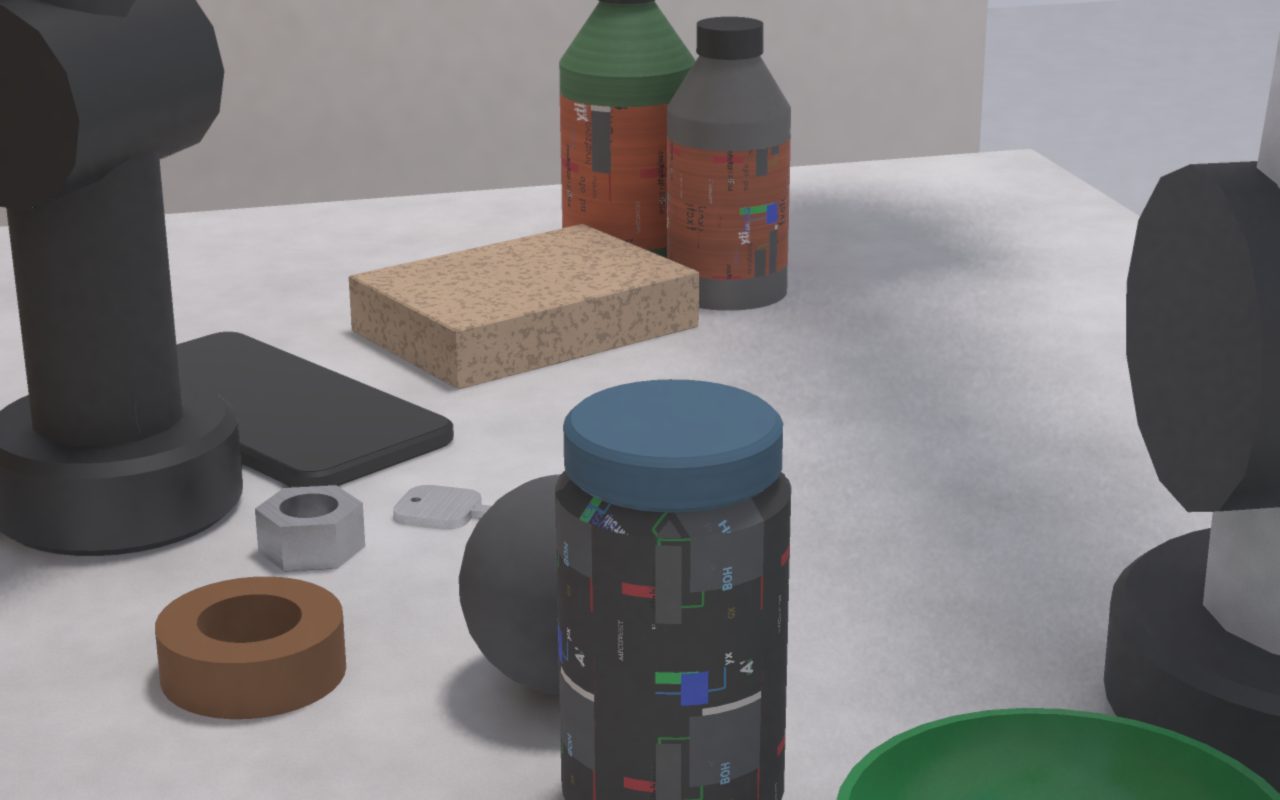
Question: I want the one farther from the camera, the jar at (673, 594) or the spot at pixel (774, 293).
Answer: spot at pixel (774, 293)

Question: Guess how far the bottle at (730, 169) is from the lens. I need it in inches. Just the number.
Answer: 37.5

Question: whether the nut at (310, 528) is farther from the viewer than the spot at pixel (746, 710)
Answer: yep

